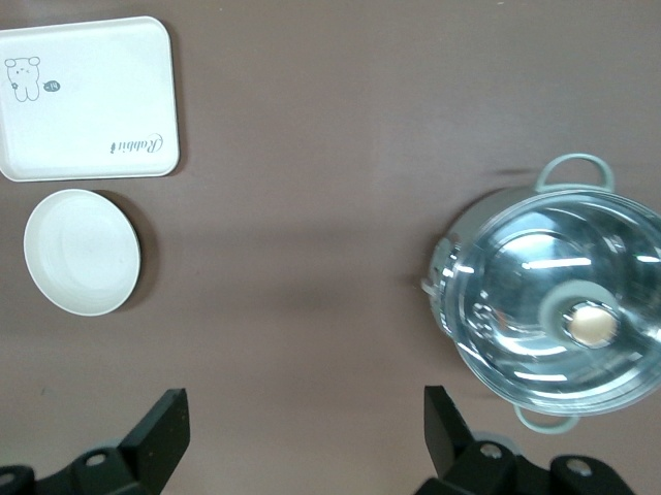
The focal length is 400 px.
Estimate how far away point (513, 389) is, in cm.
44.0
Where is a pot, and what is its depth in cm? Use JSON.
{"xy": [558, 299], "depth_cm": 38.2}
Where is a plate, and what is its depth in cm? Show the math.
Position in the image: (80, 251)
Opposite edges: (36, 206), (127, 297)
Span in the image = √((127 − 36)² + (297 − 206)²) = 129 px
Real span ≈ 20.1 cm
Depth = focal length × real span ÷ span in the image = 400 × 20.1 ÷ 129 = 62.3 cm
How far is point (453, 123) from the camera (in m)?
0.52
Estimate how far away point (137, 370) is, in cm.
66.7
